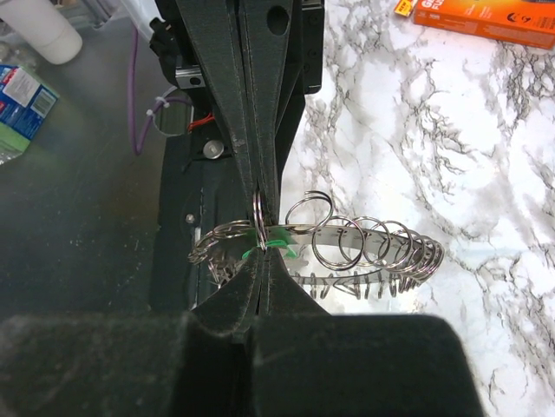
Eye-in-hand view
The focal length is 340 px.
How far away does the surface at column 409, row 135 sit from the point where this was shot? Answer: around 0.418 m
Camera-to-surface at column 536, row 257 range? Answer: around 0.335 m
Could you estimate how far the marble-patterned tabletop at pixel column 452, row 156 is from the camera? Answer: around 0.395 m
